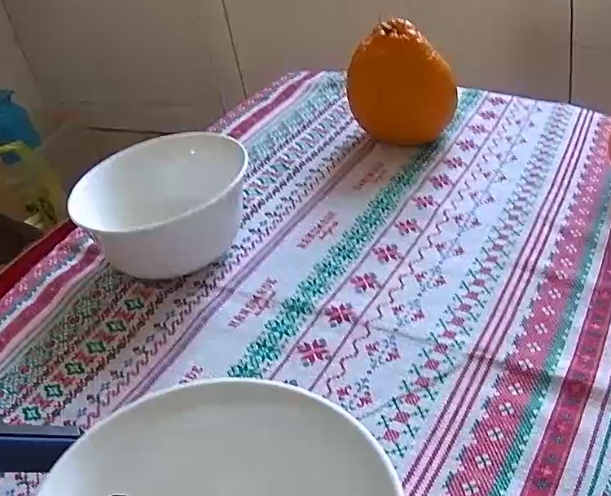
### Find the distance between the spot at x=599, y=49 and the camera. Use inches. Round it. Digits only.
37

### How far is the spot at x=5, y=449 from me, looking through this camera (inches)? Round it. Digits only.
6

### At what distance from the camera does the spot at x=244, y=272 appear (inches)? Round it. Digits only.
14

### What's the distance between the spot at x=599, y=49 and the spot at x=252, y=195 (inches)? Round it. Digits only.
32

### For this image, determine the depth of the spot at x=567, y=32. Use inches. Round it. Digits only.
37

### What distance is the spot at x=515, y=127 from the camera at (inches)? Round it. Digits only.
18

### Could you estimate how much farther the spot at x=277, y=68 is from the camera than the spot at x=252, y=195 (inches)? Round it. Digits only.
36

